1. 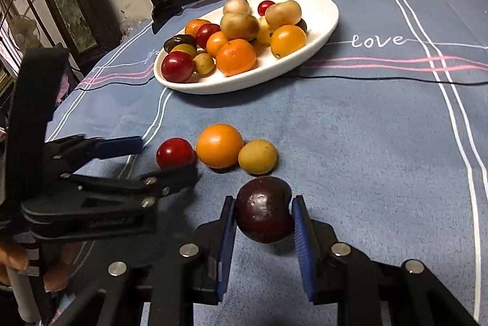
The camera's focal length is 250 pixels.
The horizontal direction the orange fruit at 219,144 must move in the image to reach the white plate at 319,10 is right.
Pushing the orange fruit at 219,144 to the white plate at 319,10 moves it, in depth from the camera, farther
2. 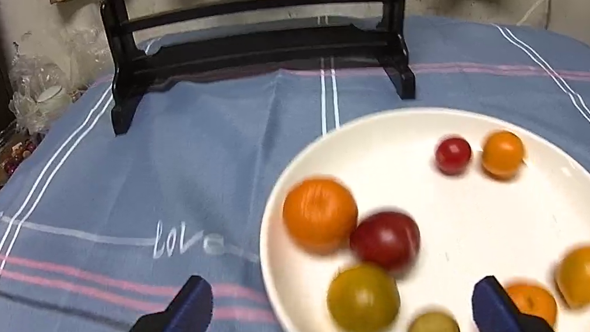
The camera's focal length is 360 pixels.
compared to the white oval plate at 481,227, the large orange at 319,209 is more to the left in this shot.
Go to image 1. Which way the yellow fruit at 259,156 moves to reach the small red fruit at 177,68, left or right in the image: left.
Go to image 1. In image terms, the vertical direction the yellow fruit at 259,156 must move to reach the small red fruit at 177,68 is up.
